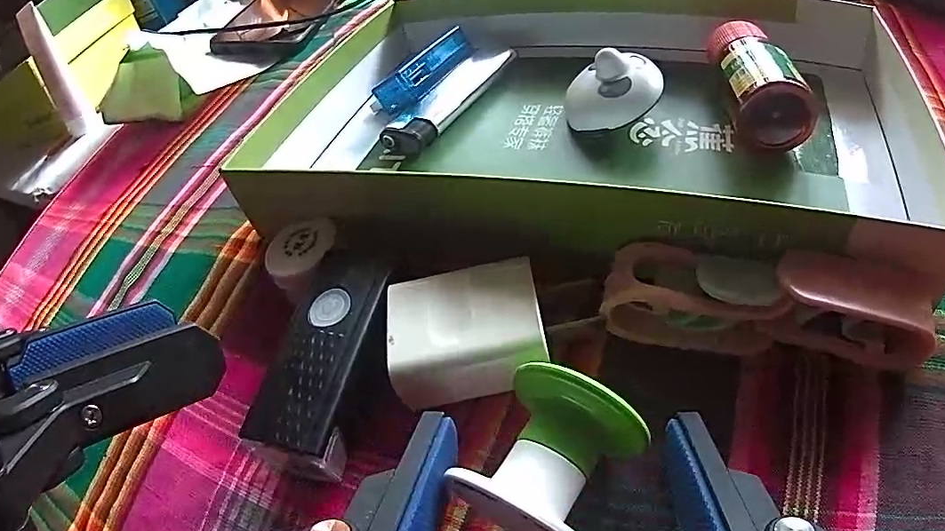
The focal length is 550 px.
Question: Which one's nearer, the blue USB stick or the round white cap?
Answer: round white cap

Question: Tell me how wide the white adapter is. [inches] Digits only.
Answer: 1.5

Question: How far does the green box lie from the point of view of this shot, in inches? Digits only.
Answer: 5.7

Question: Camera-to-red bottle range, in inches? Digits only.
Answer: 6.5

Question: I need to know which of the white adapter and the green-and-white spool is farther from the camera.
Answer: white adapter

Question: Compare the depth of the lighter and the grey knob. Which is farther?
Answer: lighter

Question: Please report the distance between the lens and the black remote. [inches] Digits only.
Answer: 5.1

